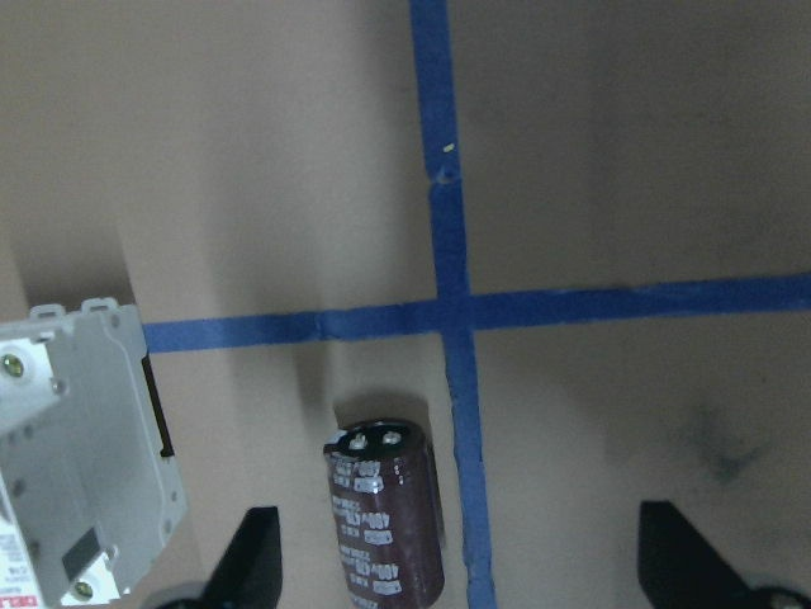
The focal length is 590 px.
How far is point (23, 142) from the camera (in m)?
0.18
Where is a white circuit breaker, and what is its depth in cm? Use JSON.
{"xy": [91, 491], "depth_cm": 15.5}
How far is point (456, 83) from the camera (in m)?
0.16
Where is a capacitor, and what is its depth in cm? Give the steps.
Location: (378, 459)
Edges: (336, 523), (437, 508)
Apparent span = √((437 − 336)² + (523 − 508)²) = 102 px
Actual span ≈ 3.0 cm
Depth = focal length × actual span / apparent span = 590 × 3.0 / 102 = 17.4 cm
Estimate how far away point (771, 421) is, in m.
0.18
